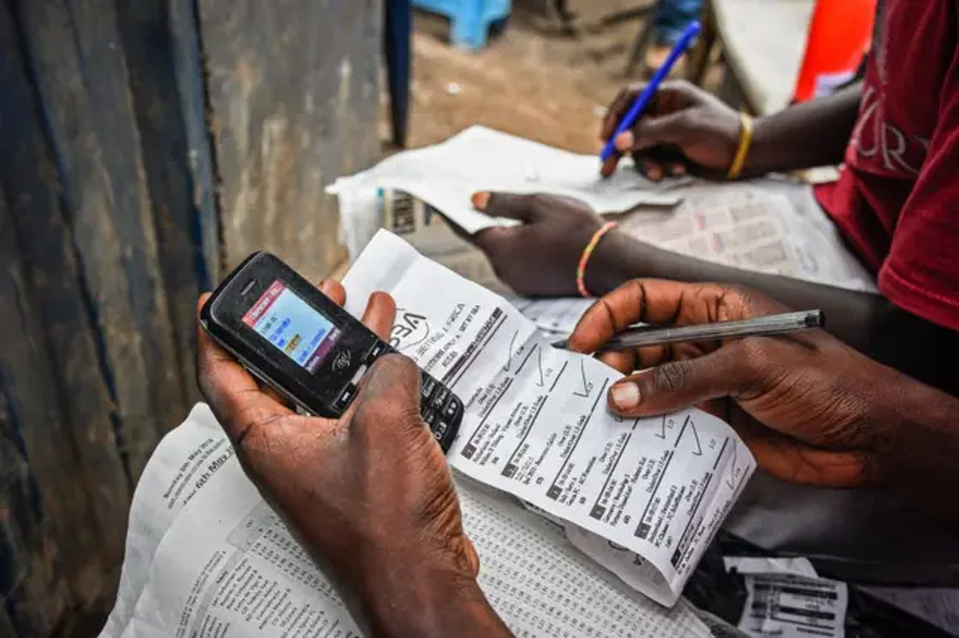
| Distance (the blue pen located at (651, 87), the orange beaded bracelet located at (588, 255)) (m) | 0.17 |
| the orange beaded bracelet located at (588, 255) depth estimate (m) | 0.80 |
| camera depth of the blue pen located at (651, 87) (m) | 0.91 |
